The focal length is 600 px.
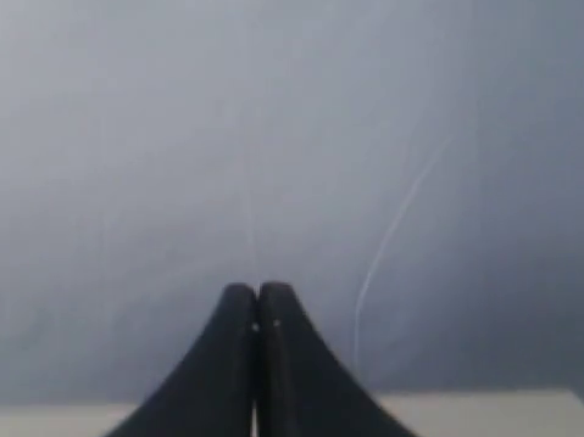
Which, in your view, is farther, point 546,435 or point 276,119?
point 276,119

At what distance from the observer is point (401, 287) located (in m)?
0.88

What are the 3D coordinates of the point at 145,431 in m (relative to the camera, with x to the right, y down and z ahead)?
(-0.017, 0.024, 0.070)

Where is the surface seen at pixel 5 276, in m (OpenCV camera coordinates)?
(-0.398, 0.081, 0.831)

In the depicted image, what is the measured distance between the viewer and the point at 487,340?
899mm

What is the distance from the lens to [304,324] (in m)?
0.10

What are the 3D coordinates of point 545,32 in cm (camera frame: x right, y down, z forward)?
(35.3, -26.1, 84.5)

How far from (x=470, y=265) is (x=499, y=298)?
2.51 inches

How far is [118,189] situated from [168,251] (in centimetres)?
11.2

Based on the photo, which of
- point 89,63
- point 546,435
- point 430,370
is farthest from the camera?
point 430,370

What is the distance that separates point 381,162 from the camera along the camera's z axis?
855 mm

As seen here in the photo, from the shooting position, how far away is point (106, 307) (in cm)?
84.7

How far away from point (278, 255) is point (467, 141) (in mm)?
312

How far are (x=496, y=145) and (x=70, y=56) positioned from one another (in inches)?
23.96

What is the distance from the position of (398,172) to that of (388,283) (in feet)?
0.52

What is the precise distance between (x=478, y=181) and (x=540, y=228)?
0.366ft

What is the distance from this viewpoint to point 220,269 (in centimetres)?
85.3

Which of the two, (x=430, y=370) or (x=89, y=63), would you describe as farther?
(x=430, y=370)

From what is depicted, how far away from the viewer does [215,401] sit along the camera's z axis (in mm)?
77

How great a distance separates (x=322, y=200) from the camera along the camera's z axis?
2.804 feet

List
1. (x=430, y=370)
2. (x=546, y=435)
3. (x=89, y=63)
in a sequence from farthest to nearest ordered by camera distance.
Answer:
(x=430, y=370) → (x=89, y=63) → (x=546, y=435)

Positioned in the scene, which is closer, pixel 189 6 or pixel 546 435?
pixel 546 435

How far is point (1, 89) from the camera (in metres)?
0.80
